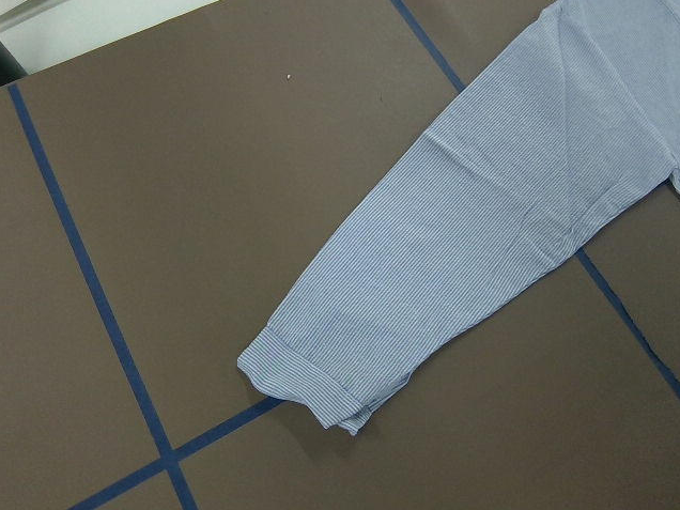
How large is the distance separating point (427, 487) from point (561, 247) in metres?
0.245

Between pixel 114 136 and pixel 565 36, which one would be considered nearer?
pixel 114 136

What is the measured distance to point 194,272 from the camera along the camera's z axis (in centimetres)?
44.4

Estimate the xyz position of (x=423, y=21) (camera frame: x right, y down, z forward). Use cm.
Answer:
(9.1, -25.3, 54.0)

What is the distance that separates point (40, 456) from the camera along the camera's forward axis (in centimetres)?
39.2

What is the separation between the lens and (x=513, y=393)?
421 millimetres

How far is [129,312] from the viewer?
1.411 feet

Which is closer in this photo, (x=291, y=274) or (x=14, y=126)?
(x=291, y=274)

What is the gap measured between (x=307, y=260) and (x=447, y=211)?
14.0 cm

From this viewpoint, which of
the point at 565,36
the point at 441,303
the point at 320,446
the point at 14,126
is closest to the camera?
the point at 320,446

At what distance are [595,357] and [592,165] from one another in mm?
189

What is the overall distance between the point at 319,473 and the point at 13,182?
1.255ft

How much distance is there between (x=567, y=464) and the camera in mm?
405

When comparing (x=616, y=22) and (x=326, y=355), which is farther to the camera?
(x=616, y=22)

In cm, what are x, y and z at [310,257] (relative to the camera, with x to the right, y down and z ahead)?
(-2.7, 0.2, 45.3)

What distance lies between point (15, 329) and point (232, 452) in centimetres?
21.4

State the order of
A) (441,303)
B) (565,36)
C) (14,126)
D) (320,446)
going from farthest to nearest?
(565,36)
(14,126)
(441,303)
(320,446)

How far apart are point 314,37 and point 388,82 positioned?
94 mm

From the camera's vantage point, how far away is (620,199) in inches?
18.82

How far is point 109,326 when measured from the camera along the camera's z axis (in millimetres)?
426

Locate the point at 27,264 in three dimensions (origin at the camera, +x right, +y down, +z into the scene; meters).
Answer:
(-0.277, 0.009, 0.440)

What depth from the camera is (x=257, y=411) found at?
410mm

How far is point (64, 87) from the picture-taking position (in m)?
0.497
